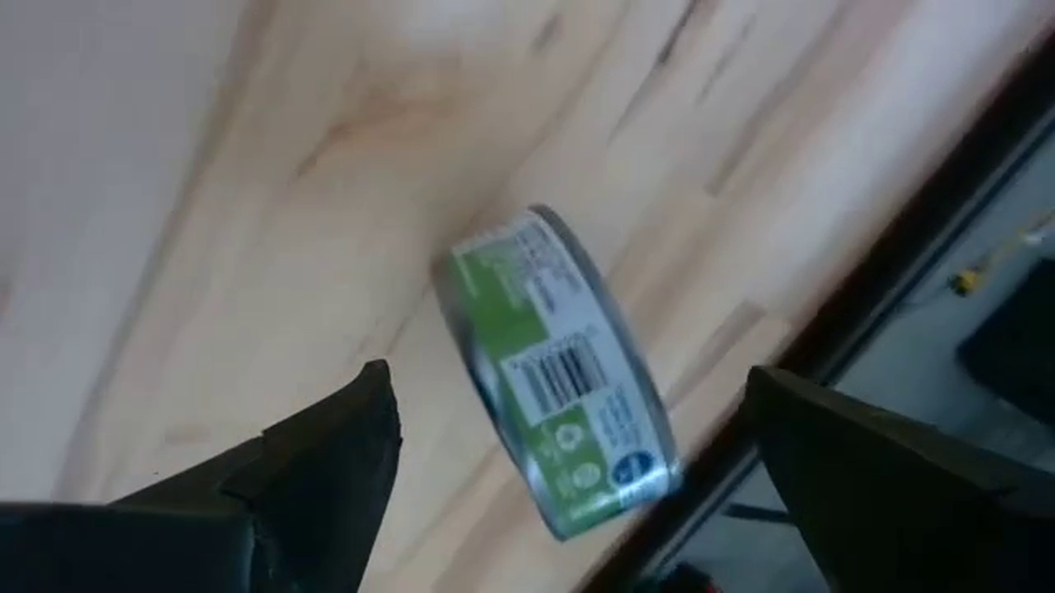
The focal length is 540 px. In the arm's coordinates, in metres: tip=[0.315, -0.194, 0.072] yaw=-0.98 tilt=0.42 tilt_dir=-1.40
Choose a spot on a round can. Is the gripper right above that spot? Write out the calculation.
Round can: pixel (554, 364)
Going straight down, the gripper lands at: (587, 389)
Error right in the picture ≈ -0.007 m
Error up in the picture ≈ 0.007 m
Picture right, in the arm's axes = (cos(yaw), sin(yaw)) = (cos(-0.98), sin(-0.98)) = (0.557, -0.830)
Picture up, in the arm's axes = (-sin(yaw), cos(yaw)) = (0.830, 0.557)
Move = error right · picture right + error up · picture up = -0.007 · (0.557, -0.830) + 0.007 · (0.830, 0.557) = (0.002, 0.010) m
New position = tip + move = (0.315, -0.194) + (0.002, 0.010) = (0.317, -0.184) m
Length of the move = √(0.002² + 0.010²) = 0.010 m
Lined up (within 0.02 m)? 0.010 < 0.02, so yes
